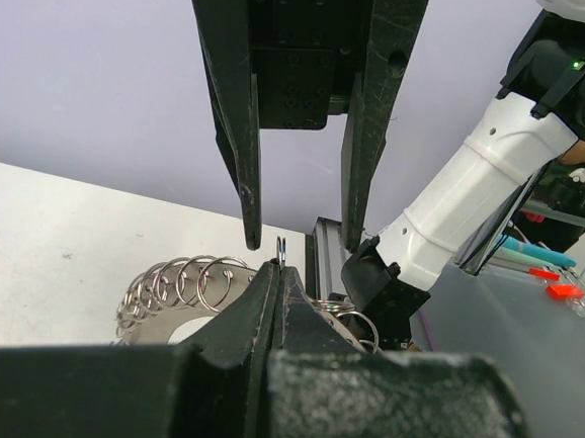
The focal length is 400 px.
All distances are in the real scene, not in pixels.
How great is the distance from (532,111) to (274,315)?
33.1 centimetres

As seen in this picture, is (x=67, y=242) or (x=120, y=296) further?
(x=67, y=242)

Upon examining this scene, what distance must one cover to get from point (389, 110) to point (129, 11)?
22.14 inches

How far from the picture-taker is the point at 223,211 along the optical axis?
0.747m

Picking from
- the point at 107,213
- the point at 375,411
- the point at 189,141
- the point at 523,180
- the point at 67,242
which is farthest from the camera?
the point at 189,141

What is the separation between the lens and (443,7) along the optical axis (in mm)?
555

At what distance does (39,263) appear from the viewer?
0.484m

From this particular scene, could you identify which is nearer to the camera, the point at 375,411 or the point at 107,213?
the point at 375,411

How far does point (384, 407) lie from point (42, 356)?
0.029m

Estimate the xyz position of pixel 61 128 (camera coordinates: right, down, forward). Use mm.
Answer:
(-390, -152, 669)

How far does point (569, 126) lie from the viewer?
323mm

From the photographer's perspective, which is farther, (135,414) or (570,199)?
(570,199)

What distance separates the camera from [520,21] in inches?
22.09

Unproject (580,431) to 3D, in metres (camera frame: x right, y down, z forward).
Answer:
(0.361, 0.266, 0.487)

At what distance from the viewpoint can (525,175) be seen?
348mm

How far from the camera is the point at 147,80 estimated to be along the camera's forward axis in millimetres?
628

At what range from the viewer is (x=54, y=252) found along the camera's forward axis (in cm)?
50.7

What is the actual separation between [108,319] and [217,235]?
0.223 meters

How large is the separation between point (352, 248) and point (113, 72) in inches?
23.34

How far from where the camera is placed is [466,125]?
0.643m

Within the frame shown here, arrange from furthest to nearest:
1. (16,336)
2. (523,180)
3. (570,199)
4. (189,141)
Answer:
(570,199) > (189,141) > (16,336) > (523,180)

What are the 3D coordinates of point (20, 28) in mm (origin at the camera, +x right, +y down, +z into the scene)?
(-405, -283, 593)

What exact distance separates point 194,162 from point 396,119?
0.347 m
